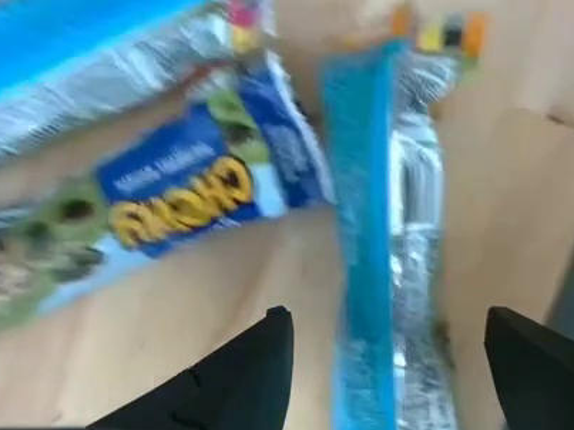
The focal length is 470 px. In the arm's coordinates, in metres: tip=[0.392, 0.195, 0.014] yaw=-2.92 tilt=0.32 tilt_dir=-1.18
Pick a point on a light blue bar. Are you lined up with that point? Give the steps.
Light blue bar: at (381, 271)
Spot straight below the gripper: (401, 332)
Gap right in the picture ≈ -0.005 m
Gap up in the picture ≈ 0.014 m
Picture right, in the arm's axes = (cos(yaw), sin(yaw)) = (cos(-2.92), sin(-2.92)) = (-0.976, -0.220)
Picture up, in the arm's axes = (-sin(yaw), cos(yaw)) = (0.220, -0.976)
Move = gap right × picture right + gap up × picture up = -0.005 × (-0.976, -0.220) + 0.014 × (0.220, -0.976) = (0.008, -0.013) m
Target = tip + move = (0.392, 0.195) + (0.008, -0.013) = (0.400, 0.182) m
Length of the move = √(0.008² + (-0.013)²) = 0.015 m
Lined up (within 0.02 m)? 0.015 < 0.02, so yes
